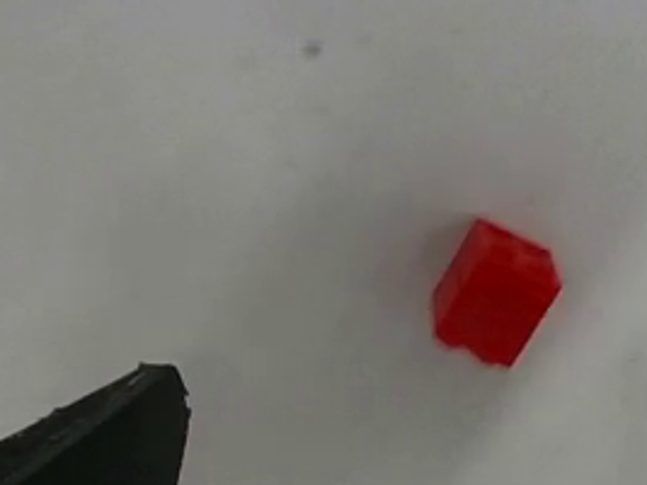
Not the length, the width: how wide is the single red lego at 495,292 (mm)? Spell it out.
twenty millimetres
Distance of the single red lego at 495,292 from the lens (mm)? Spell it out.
one hundred seventy millimetres
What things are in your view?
A red block, a pale surface and a dark gripper finger at the lower left are in view.
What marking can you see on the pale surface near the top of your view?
There is a small dark smudge on the pale surface.
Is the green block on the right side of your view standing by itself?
The block is red, not green, and yes, it's by itself.
